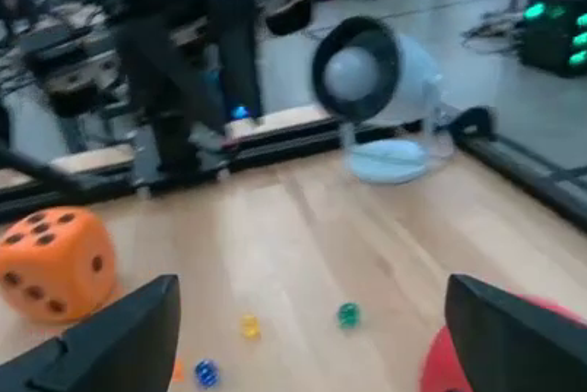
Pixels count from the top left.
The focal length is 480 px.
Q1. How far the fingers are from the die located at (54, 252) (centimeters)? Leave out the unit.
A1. 34.8

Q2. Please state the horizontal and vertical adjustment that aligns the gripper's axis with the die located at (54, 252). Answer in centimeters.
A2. left by 19.6 / down by 11.2

